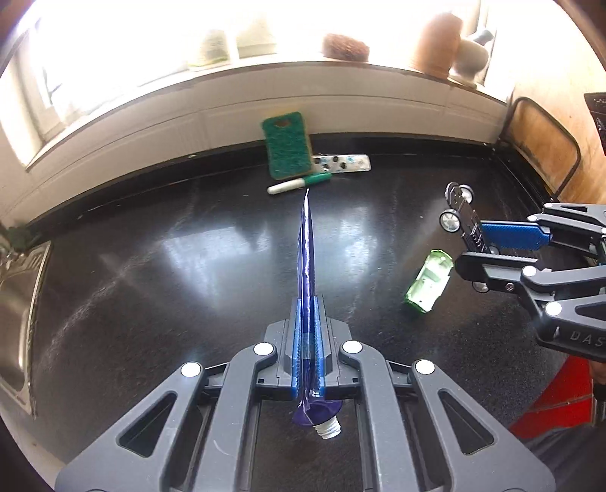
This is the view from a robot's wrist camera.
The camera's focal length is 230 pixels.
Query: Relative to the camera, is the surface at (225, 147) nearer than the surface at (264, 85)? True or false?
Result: False.
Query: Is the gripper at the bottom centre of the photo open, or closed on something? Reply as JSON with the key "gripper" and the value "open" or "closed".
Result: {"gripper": "closed"}
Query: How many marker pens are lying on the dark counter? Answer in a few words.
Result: One marker pen
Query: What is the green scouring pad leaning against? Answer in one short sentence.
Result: It is leaning against the wall at the back of the counter.
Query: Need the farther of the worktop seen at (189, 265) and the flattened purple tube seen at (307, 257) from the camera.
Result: The worktop is further away.
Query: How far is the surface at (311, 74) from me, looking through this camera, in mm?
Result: The surface at (311, 74) sits about 276mm away.
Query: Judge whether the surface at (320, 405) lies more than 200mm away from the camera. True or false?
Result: False.
